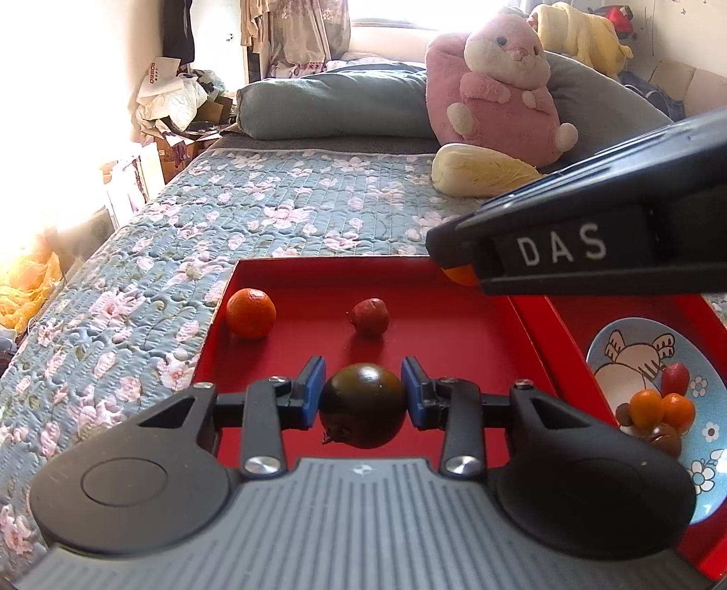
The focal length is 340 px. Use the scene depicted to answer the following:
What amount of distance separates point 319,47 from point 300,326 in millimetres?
2219

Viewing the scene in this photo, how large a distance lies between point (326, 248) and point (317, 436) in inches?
8.89

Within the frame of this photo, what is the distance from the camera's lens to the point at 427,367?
256 mm

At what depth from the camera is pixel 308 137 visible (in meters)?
0.72

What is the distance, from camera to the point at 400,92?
2.242 ft

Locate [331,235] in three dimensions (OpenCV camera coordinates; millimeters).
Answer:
(-40, -62, 407)

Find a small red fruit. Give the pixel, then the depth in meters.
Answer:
[370, 317], 0.267 meters

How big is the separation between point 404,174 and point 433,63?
29.7 centimetres

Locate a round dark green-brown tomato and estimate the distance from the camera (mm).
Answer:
(361, 405), 119 mm

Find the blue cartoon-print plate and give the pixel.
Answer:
(707, 385)

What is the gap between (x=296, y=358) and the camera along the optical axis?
259mm

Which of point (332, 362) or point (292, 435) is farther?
point (332, 362)

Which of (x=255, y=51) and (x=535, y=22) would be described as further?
(x=255, y=51)

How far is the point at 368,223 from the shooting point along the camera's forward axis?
43.0 cm

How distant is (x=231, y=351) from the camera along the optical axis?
0.852 feet

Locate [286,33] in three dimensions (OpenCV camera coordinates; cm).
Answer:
(-52.4, -170.1, 177.4)

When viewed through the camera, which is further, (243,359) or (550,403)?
(243,359)

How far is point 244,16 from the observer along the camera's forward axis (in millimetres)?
1394

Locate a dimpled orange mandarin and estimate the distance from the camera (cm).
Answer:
(251, 312), 25.6 cm

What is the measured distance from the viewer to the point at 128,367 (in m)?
0.23

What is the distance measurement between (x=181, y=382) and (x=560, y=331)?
285 mm

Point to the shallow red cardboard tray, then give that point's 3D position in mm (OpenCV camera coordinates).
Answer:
(455, 336), at (78, 43, 282)
